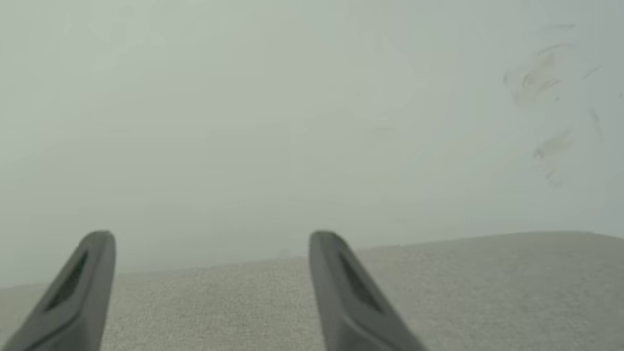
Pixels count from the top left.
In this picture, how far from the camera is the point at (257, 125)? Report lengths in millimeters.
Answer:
645 mm
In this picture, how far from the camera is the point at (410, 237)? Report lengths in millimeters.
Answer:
717 mm
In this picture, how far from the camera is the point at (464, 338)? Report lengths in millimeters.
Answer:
358 mm
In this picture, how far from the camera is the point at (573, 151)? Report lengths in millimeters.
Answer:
708 mm
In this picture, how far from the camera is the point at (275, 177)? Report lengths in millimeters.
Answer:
668 mm
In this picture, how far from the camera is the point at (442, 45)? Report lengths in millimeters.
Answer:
647 mm
